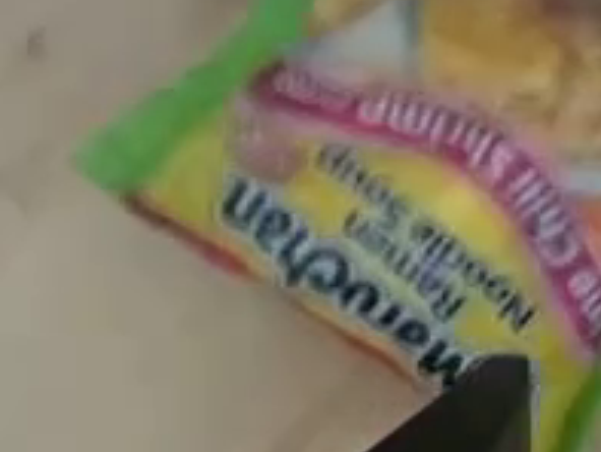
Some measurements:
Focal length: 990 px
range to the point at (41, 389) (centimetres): 28.5
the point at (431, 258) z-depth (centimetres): 25.0
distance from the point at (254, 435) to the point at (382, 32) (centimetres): 11.5
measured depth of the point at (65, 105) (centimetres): 29.0
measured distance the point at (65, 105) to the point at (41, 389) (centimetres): 7.5
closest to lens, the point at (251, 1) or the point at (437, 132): point at (437, 132)
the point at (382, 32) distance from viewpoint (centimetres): 25.7
